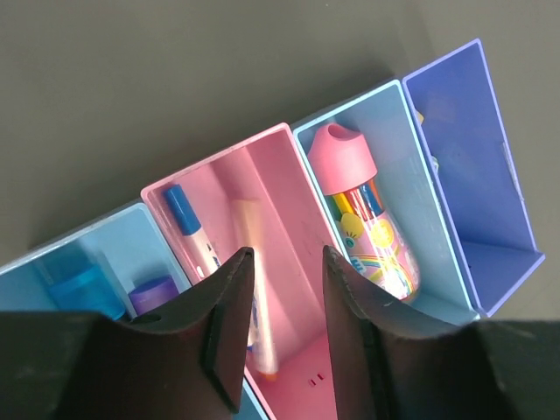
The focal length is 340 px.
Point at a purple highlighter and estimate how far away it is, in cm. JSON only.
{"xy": [156, 292], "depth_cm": 19.7}
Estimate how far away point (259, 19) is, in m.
0.23
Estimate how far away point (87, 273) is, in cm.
18.4
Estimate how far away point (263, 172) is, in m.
0.22
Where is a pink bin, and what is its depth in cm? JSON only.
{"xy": [243, 171], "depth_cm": 22.7}
